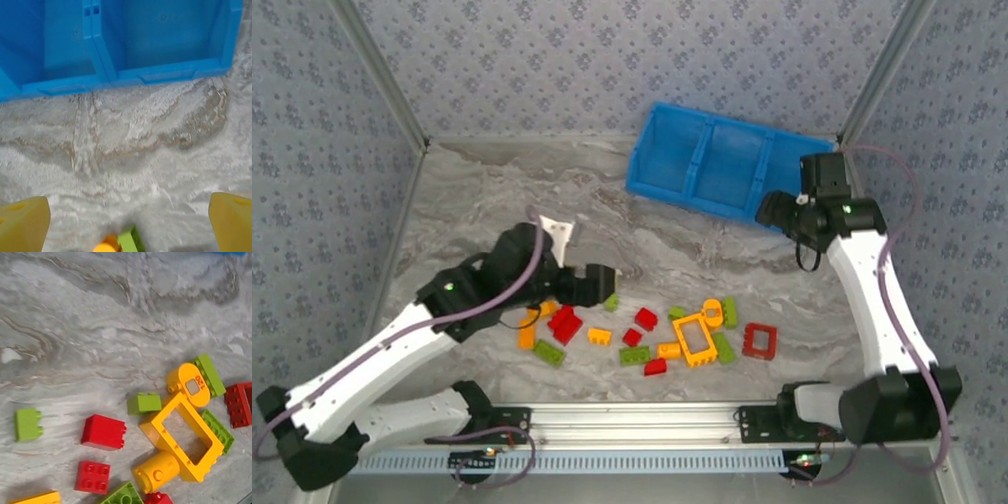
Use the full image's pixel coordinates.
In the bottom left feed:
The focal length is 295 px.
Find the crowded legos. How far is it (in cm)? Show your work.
Position in the image: (103, 432)
Edge pixels: (84, 428), (123, 436)
Size in the image = sqrt((123 - 84)^2 + (436 - 428)^2) = 40 px
True size ≈ 4.6 cm
Distance = focal length * true size / size in the image = 295 * 4.6 / 40 = 33.9 cm
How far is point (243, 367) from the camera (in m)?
0.49
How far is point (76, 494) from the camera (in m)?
0.32
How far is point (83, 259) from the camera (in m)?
0.42
